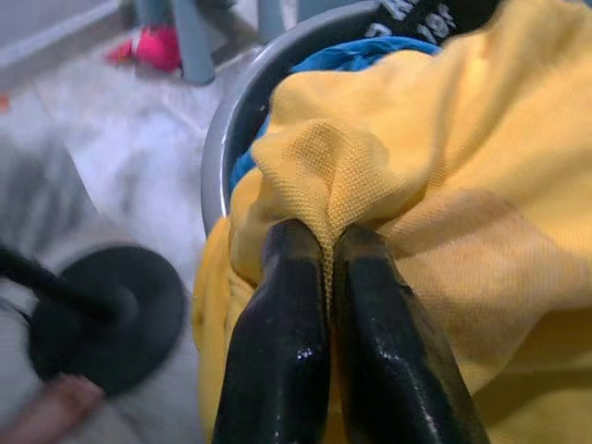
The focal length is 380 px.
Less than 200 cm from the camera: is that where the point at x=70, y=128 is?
Yep.
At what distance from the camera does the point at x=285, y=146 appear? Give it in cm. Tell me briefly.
The point at x=285, y=146 lies at roughly 9.4 cm from the camera.
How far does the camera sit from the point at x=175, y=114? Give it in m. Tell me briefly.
The z-distance from the camera to the point at x=175, y=114 is 1.000 m.
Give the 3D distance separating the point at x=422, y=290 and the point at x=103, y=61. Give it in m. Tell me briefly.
Between the point at x=422, y=290 and the point at x=103, y=61, the distance is 1.219 m.
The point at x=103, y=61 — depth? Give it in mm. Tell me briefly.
The point at x=103, y=61 lies at roughly 1058 mm from the camera.
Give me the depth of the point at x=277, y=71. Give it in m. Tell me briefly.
In camera coordinates, the point at x=277, y=71 has a depth of 0.256 m.
